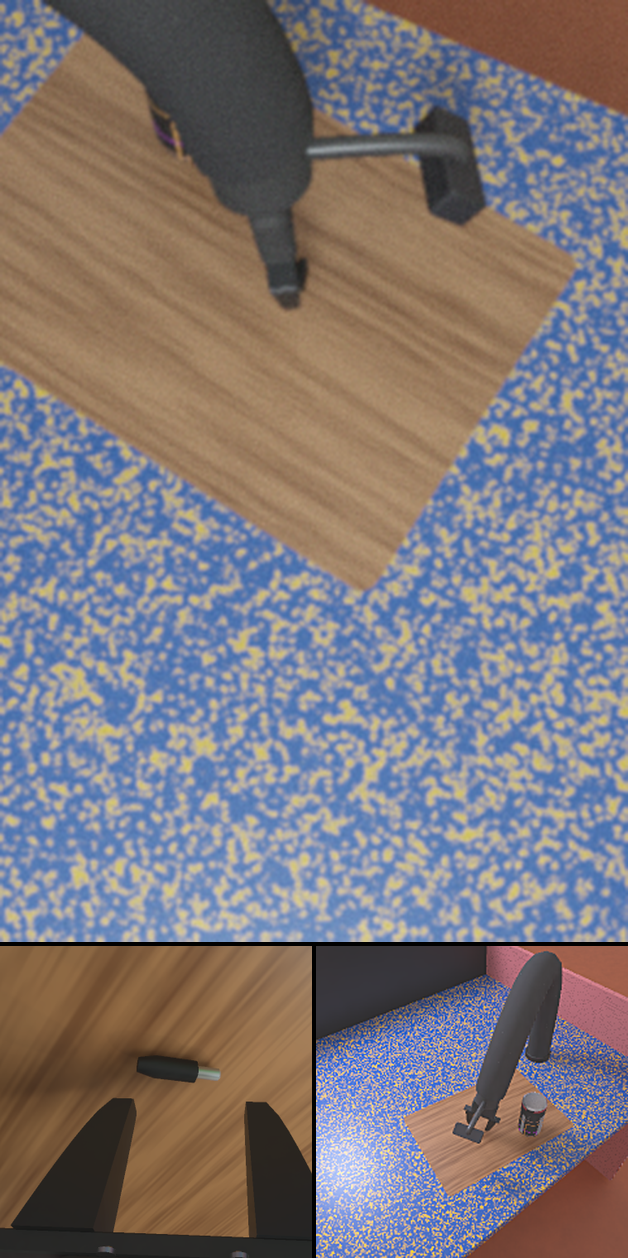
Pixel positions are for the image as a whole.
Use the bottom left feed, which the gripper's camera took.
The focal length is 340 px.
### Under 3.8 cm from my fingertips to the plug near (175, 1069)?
yes

